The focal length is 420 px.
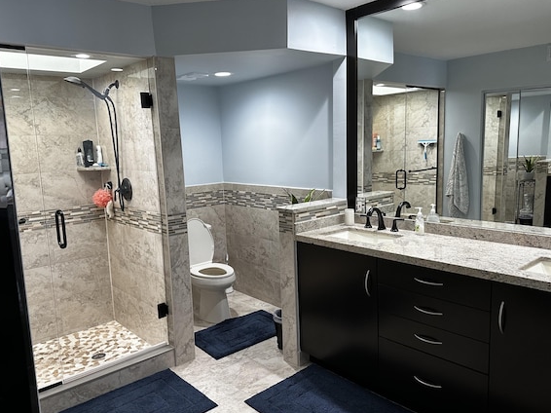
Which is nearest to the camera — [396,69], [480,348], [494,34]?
[480,348]

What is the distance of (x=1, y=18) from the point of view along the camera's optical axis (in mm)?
2147

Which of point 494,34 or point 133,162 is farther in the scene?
point 133,162

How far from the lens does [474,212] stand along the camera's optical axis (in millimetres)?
2559

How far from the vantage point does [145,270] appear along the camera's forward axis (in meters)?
3.20

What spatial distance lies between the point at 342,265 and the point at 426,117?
1.09m

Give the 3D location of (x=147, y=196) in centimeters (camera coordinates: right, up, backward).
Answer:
(-93, 7, -305)

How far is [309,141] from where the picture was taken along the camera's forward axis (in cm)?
351

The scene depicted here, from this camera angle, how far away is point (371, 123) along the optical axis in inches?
118

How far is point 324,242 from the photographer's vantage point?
2.66 meters

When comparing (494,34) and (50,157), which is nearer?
(494,34)

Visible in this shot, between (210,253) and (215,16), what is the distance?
6.77 feet

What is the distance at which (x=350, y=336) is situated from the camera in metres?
2.62

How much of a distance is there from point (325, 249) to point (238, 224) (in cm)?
174

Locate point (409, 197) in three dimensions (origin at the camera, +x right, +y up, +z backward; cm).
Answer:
(91, 6, -288)

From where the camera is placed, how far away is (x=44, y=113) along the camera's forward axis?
3.21m

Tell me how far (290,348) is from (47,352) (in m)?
1.77

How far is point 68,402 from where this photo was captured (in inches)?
101

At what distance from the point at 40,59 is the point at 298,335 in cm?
264

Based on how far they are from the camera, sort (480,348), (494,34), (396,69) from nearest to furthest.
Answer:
(480,348) < (494,34) < (396,69)

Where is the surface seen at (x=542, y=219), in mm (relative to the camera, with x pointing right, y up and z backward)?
(1445, -71, -2304)

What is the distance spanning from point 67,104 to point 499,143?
120 inches

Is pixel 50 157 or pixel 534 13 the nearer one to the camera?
pixel 534 13
